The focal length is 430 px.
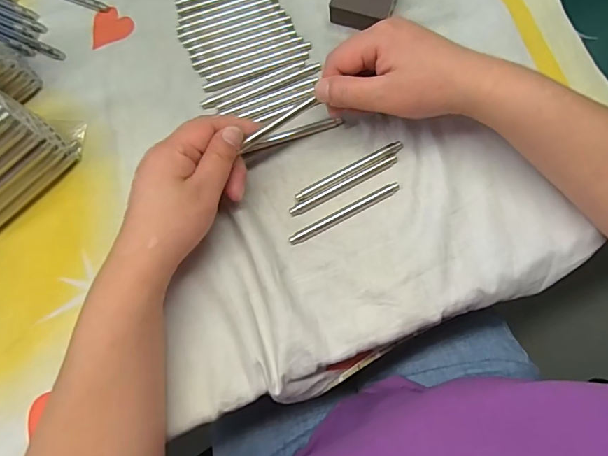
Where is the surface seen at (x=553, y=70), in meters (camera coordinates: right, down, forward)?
(0.212, -0.133, 0.342)

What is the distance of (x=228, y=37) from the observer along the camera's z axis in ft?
1.231

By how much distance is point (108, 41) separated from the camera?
1.298ft

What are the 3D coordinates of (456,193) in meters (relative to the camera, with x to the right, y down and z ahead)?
(0.119, -0.027, 0.328)

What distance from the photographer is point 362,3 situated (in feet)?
1.131

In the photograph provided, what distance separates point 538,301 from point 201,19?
3.419 ft

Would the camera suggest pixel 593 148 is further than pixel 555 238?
No

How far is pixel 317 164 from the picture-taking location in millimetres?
350

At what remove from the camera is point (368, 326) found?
31.9 centimetres

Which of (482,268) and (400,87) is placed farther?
(482,268)

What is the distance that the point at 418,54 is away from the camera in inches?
10.67

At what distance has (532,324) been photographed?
109.2 cm

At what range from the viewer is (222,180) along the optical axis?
301 millimetres

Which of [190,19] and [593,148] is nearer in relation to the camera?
[593,148]

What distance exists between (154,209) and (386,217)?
0.165m

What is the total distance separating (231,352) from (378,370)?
23.5 cm

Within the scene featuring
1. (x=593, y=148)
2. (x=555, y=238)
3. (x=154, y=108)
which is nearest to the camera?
(x=593, y=148)

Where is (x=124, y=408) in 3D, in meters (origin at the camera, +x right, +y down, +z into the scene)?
(-0.106, 0.107, 0.283)

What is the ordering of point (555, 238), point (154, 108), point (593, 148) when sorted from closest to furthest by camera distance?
point (593, 148) → point (555, 238) → point (154, 108)

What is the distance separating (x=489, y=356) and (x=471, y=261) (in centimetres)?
18.4

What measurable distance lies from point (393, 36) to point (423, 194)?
0.396 ft

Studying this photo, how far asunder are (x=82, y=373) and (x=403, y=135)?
10.75 inches

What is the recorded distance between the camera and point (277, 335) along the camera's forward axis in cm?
32.1
